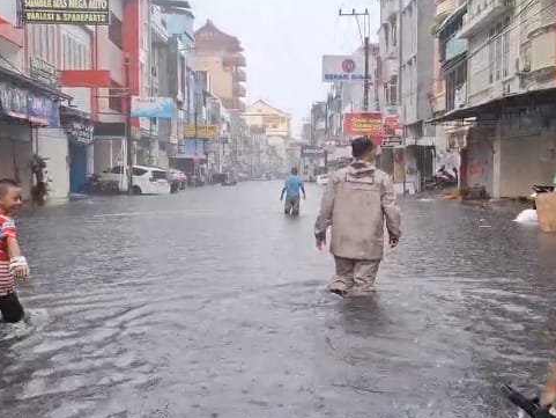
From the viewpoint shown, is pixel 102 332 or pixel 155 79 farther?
pixel 155 79

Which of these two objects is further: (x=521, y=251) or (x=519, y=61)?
(x=519, y=61)

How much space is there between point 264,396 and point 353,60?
181ft

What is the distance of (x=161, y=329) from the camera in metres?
6.18

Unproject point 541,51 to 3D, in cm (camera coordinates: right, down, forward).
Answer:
(771, -460, 2229)

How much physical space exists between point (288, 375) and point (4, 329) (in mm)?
2572

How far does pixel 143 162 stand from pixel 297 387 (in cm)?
5286

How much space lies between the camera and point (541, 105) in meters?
24.3

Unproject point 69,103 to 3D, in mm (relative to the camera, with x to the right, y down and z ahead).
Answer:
(-9597, -4858, 36216)

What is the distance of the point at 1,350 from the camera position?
17.9 feet

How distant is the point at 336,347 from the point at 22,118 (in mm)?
21338

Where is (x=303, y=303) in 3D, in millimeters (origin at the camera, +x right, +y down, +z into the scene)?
(239, 888, 7225)

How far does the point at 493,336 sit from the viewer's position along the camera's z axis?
5.79 metres

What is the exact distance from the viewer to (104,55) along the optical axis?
44925 mm

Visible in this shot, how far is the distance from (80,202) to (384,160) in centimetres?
3627

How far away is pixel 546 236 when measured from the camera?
13.5m

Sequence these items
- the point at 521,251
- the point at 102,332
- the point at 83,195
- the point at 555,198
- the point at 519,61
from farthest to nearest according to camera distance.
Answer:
the point at 83,195 → the point at 519,61 → the point at 555,198 → the point at 521,251 → the point at 102,332

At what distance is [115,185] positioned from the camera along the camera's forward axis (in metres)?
40.3

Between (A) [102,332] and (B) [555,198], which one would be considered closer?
(A) [102,332]

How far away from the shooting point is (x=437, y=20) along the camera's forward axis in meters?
40.9

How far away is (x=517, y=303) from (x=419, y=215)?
13887 mm

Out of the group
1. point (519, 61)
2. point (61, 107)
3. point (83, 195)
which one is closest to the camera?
point (519, 61)

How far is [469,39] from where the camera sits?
33.6 m
